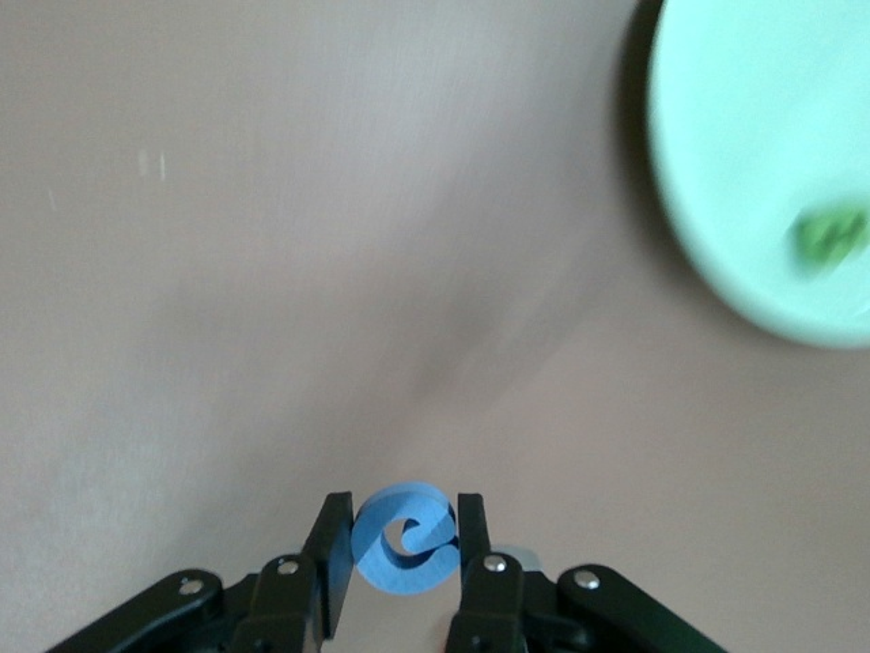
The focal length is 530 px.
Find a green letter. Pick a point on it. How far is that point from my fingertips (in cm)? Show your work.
Where the fingertips would meet: at (403, 520), depth ≈ 16.4 cm
Green letter: at (829, 234), depth ≈ 22.4 cm
Ahead = object depth − fingertip depth = 22.4 − 16.4 = 6.0 cm
Right of the fingertips ≈ 17.9 cm
Down from the fingertips ≈ -10.0 cm
Total distance = √(ahead² + right² + down²) = √(6.0² + 17.9² + (-10.0)²) = 21.4 cm
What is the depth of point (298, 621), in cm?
9.1
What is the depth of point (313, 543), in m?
0.129
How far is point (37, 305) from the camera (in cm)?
19.6
